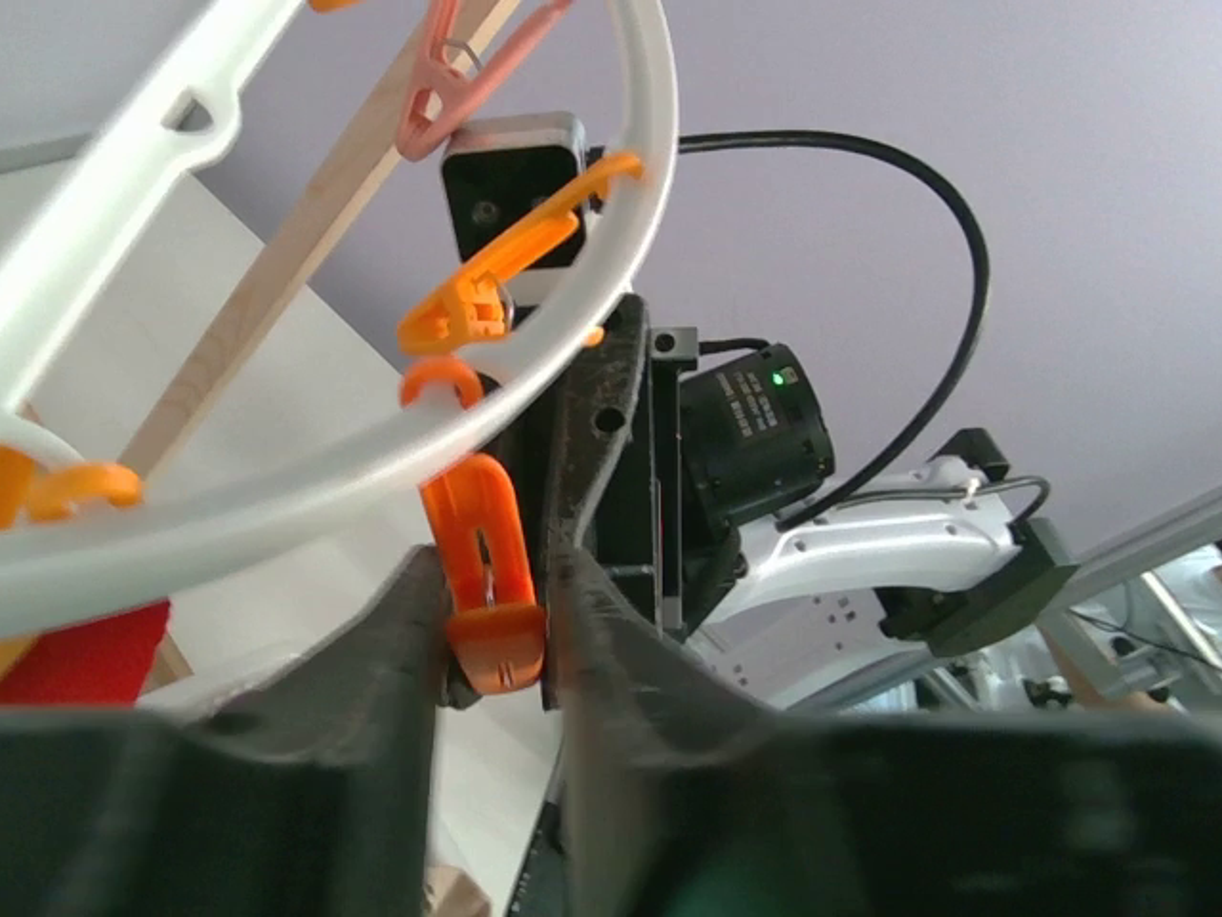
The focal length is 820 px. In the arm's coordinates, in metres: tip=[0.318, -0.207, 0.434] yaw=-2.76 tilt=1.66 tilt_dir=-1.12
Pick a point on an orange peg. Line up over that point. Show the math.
Orange peg: at (487, 574)
Spot straight below the gripper: below the picture
Offset right in the picture ~ -0.005 m
Offset up in the picture ~ -0.009 m (as if seen from straight overhead; perspective puts the point's pixel above the landing spot)
Picture right, in the arm's axes = (cos(yaw), sin(yaw)) = (cos(-2.76), sin(-2.76)) = (-0.928, -0.372)
Picture up, in the arm's axes = (-sin(yaw), cos(yaw)) = (0.372, -0.928)
Move = offset right * picture right + offset up * picture up = -0.005 * (-0.928, -0.372) + (-0.009) * (0.372, -0.928) = (0.001, 0.010) m
Goal = tip + move = (0.318, -0.207) + (0.001, 0.010) = (0.319, -0.197) m
Length of the move = sqrt(0.001**2 + 0.010**2) = 0.010 m
Lined up before moving (within 0.02 m)? 0.010 < 0.02, so yes
